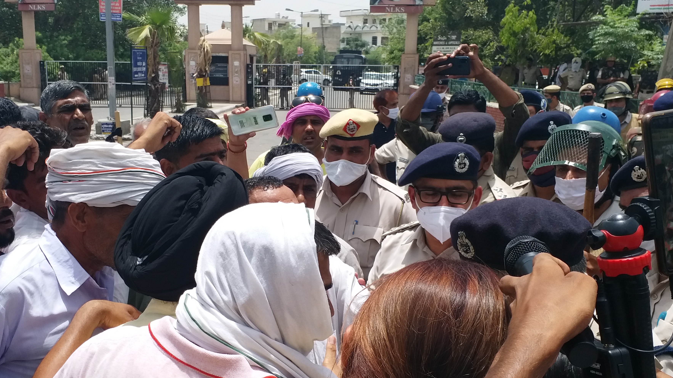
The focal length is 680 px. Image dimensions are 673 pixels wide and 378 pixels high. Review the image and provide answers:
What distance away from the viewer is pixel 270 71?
129 ft

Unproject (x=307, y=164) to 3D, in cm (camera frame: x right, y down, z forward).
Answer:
(-16, -14, 381)

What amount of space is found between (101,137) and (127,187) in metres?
14.2

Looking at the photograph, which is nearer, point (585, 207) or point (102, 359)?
point (102, 359)

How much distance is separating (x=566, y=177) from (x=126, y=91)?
37.1 m

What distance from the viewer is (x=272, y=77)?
3758 centimetres

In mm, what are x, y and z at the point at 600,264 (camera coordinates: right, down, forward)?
(517, 148, 1357)

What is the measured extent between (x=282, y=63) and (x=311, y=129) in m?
54.5

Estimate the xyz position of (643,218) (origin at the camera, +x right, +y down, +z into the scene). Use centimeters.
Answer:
(64, 6, 146)

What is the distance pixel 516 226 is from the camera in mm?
2060

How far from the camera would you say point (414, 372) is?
129 cm

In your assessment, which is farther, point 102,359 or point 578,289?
point 102,359

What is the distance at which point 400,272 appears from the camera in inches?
57.1

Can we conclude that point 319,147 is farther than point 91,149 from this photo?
Yes

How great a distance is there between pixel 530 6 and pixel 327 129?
26685 millimetres

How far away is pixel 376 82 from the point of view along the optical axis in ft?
119

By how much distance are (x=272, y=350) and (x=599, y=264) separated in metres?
0.72

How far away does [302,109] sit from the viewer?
519cm

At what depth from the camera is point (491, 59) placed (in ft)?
91.5

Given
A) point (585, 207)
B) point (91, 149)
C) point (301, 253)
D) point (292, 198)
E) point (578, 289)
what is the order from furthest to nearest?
point (292, 198) → point (91, 149) → point (585, 207) → point (301, 253) → point (578, 289)

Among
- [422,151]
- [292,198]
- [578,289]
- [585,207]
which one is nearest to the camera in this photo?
[578,289]

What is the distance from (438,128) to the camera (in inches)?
238

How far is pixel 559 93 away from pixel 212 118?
13481 millimetres
